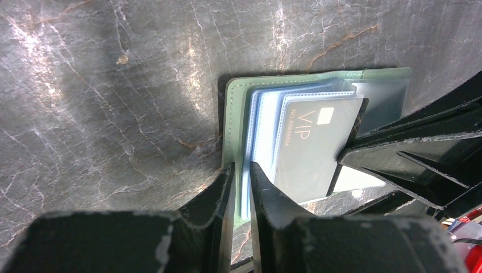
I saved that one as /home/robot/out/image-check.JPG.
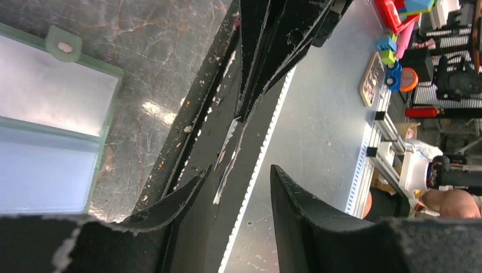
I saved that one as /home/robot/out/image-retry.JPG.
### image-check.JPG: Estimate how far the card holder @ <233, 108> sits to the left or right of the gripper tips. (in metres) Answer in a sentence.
For the fingers to line up with the card holder @ <233, 108>, the hand should shift 0.004 meters to the left.

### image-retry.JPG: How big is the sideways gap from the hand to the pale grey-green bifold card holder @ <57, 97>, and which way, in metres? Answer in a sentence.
Measured left/right from the fingertips, the pale grey-green bifold card holder @ <57, 97> sits 0.155 meters to the left.

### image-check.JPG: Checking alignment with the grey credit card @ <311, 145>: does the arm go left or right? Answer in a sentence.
To center on the grey credit card @ <311, 145>, the arm must translate right.

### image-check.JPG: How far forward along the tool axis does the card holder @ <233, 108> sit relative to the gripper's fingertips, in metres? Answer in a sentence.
Looking down the gripper's axis, the fingertips are behind the card holder @ <233, 108> by 0.016 meters.

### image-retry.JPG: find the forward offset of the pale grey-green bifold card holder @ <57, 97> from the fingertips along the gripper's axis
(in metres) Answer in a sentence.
Measured along the approach axis, the fingertips are short of the pale grey-green bifold card holder @ <57, 97> by 0.077 meters.

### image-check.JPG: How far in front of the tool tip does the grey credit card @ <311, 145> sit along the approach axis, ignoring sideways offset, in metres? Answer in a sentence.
Along the tool axis, the grey credit card @ <311, 145> sits beyond the tool tip by 0.015 meters.

